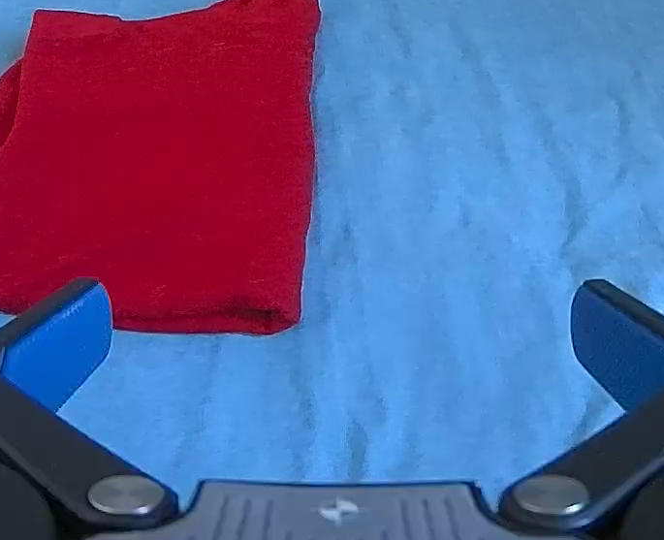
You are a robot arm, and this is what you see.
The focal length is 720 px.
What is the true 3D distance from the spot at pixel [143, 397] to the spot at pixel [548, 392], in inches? Somewhere around 8.2 inches.
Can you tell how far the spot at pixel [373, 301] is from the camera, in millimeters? It's 401 millimeters away.
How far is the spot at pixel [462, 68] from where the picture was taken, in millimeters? It's about 529 millimeters away.
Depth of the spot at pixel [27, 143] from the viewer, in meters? Maybe 0.440 meters.
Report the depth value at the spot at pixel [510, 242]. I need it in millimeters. Maybe 430 millimeters.
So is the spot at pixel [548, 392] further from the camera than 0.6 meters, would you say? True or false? False
